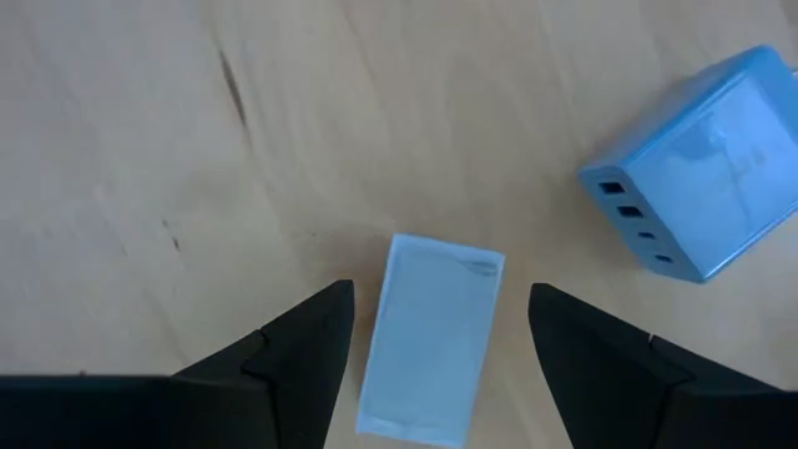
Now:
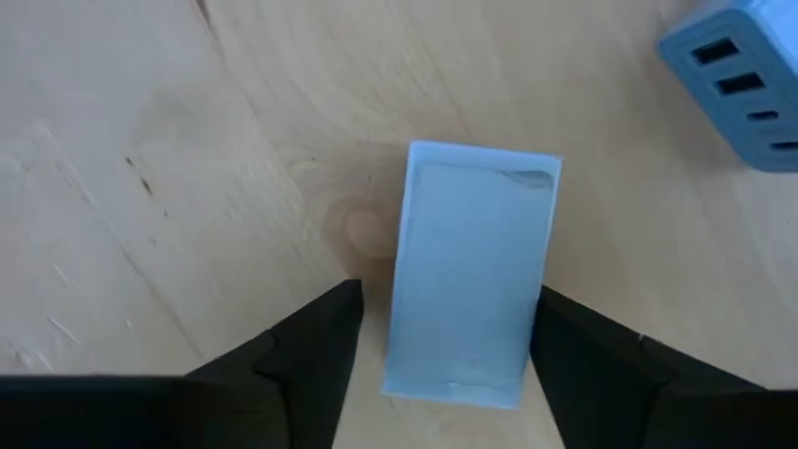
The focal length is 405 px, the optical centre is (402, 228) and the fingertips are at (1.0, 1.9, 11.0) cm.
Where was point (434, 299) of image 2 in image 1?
[403, 359]
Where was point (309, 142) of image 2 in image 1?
[311, 222]
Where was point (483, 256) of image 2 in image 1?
[443, 327]
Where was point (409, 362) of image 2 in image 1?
[380, 404]
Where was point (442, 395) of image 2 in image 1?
[402, 434]
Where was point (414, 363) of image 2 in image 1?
[384, 405]
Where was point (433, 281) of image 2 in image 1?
[403, 345]
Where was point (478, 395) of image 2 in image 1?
[431, 435]
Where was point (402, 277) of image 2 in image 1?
[378, 344]
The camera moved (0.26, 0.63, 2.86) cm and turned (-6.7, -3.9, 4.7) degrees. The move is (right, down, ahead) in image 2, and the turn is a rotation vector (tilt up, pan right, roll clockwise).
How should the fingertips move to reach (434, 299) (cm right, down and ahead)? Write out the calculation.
Same point in image 1: (403, 359)
Lens distortion: small
Corrected for the turn = (403, 359) rotated by (6.7, 3.9, -4.7) degrees = (439, 307)
Parallax in y = 307 - 299 = 8 px, too small to triangulate
Depth ≈ 9.2 cm
Right of the camera = (x - centre x) · depth / focal length = (434 - 402) · 9.2 / 405 = 0.7 cm
Down from the camera = (y - centre y) · depth / focal length = (299 - 228) · 9.2 / 405 = 1.6 cm
Offset = (right, down, depth) - fingertips = (0.7, 1.6, 9.2) - (1.0, 1.9, 11.0) = (-0.3, -0.3, -1.8) cm
Between the fingers? yes
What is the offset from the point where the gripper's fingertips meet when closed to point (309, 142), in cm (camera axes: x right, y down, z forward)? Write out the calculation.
Same point in image 1: (311, 222)
Lens distortion: small
Corrected for the turn = (311, 222) rotated by (6.7, 3.9, -4.7) degrees = (337, 181)
Parallax in y = 181 - 142 = 39 px
Pixels from centre = 181 - 228 = -47 px
Depth = (focal length · move down - pixels from centre · move ahead) / parallax = (405 · 0.63 - (-47) · 2.86) / 39 = (255.15 - (-134.42)) / 39 = 389.57 / 39 = 10.0 cm
Right of the camera = (x - centre x) · depth / focal length = (309 - 402) · 10.0 / 405 = -2.3 cm
Down from the camera = (y - centre y) · depth / focal length = (142 - 228) · 10.0 / 405 = -2.1 cm
Offset = (right, down, depth) - fingertips = (-2.3, -2.1, 10.0) - (1.0, 1.9, 11.0) = (-3.3, -4.0, -1.0) cm
Between the fingers? no
